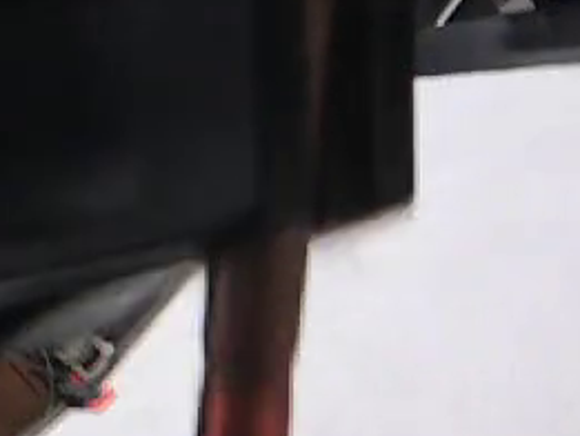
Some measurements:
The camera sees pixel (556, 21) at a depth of 0.824 m.
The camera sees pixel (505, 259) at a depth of 0.594 m.
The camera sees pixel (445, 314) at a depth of 0.584 m.
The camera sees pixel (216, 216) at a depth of 0.103 m.
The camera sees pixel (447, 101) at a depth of 0.770 m.
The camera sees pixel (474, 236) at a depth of 0.624 m.
